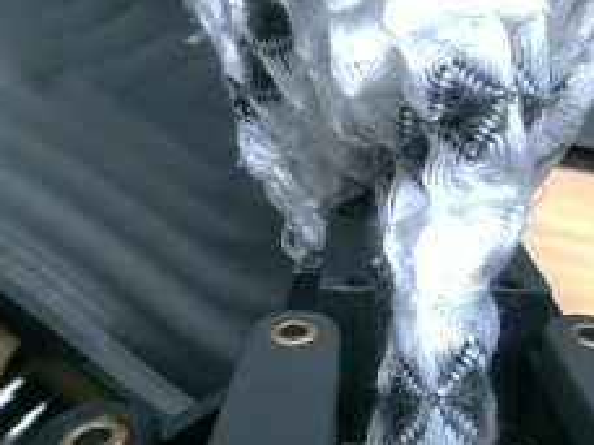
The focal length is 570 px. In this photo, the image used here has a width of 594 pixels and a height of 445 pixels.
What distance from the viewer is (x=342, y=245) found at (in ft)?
0.292

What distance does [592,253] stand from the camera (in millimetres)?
416

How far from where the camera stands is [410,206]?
0.265 feet

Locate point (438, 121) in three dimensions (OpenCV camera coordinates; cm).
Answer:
(2.0, -1.4, 7.7)

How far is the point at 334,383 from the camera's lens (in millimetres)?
64

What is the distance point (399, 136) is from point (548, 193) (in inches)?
18.82

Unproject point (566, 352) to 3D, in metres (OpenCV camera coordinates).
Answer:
(0.034, 0.016, 0.067)

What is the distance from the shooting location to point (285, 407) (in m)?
0.061

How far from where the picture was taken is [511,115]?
0.073 meters

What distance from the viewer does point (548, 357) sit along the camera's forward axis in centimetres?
7.0

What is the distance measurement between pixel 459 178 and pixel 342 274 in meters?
0.022

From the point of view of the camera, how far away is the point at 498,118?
7.4cm

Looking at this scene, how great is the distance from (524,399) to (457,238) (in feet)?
0.083

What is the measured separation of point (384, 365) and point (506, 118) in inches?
1.49

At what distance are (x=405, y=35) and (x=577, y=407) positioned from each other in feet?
0.171

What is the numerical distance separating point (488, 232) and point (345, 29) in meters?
0.035

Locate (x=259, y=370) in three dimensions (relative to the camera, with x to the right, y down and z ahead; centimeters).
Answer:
(-0.4, 1.7, 6.7)

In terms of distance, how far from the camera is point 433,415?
0.072m
